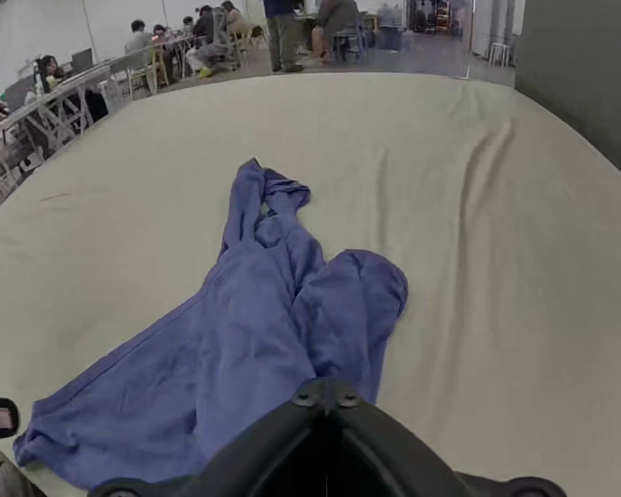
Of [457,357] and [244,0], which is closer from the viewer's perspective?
[457,357]

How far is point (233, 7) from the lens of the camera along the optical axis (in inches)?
161.58

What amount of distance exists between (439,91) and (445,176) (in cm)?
61.9

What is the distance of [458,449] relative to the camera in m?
0.185

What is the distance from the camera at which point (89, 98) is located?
7.162 feet

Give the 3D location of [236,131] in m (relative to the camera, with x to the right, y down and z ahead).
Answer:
(-0.188, -0.291, 0.690)

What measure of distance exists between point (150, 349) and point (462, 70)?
17.018ft

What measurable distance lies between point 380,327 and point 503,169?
1.420ft

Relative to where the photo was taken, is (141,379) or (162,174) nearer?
(141,379)

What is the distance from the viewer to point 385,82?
971mm

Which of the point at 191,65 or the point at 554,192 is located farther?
the point at 191,65

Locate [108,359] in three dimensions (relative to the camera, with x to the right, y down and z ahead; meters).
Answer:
(-0.225, 0.121, 0.264)

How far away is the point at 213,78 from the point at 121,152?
3.924 m

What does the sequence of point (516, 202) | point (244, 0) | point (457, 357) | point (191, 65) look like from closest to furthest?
1. point (457, 357)
2. point (516, 202)
3. point (191, 65)
4. point (244, 0)

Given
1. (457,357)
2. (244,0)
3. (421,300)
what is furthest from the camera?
(244,0)

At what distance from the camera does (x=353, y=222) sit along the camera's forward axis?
1.299 ft

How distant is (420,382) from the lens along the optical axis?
0.234m

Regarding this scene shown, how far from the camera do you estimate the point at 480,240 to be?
0.349 metres

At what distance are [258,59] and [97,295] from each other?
554.8 centimetres

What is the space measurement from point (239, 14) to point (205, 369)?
19.578 ft

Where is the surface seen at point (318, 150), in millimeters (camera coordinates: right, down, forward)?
(14, -194, 564)

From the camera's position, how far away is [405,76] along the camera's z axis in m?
1.041

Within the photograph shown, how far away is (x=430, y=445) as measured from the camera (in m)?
0.192
